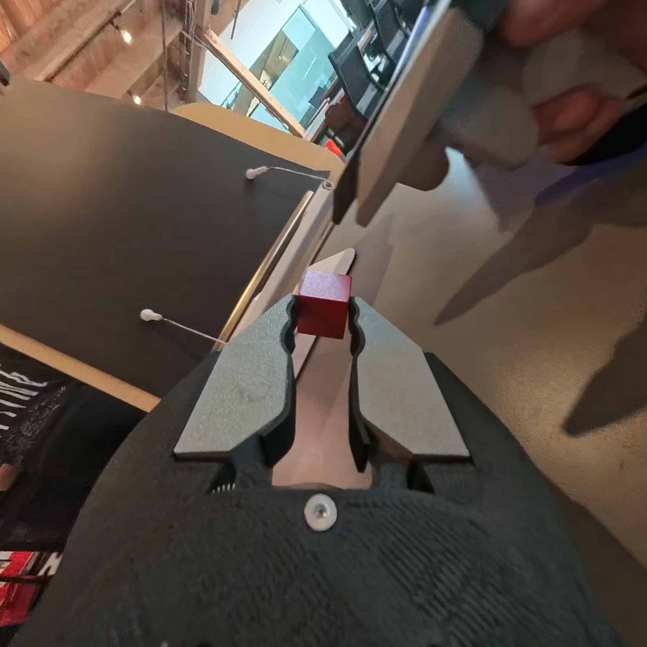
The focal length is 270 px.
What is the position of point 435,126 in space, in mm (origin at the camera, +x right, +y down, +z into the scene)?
(40, -71, 97)

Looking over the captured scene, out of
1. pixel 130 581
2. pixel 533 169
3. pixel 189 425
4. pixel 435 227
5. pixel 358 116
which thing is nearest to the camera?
pixel 130 581

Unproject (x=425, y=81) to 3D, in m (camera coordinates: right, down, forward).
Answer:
(0.033, -0.078, 0.087)

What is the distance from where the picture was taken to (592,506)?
9.7 cm

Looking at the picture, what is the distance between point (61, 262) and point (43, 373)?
3.998ft

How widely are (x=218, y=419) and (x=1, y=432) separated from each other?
1.48m

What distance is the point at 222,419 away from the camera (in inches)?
2.80

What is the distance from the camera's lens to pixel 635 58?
113mm

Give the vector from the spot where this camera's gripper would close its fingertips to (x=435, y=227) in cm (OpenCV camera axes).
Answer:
(10.7, -7.7, 10.7)

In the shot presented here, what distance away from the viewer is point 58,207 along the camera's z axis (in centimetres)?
27.7

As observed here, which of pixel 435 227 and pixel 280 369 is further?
pixel 435 227

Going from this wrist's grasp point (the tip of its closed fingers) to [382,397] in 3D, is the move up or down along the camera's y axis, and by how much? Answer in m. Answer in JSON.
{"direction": "down", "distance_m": 0.036}

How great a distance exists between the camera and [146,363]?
0.748 feet

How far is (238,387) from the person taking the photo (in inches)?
3.16

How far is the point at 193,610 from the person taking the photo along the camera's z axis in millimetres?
39

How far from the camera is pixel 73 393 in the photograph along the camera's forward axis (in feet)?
3.63

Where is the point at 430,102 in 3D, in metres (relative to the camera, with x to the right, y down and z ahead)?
(0.035, -0.073, 0.090)

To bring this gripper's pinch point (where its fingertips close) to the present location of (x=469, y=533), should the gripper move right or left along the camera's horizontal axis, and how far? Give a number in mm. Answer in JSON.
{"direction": "right", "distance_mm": 26}

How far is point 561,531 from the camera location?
5.1 centimetres

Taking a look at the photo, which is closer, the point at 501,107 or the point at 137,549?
the point at 137,549

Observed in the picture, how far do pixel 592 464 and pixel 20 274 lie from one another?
0.42 metres

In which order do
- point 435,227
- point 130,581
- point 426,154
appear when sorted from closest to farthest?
point 130,581 < point 426,154 < point 435,227

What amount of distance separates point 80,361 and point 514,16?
326 millimetres

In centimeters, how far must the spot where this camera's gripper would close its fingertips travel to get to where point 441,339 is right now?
9.2

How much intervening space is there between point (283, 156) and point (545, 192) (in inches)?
10.46

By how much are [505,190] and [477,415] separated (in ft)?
0.71

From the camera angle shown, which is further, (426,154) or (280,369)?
(426,154)
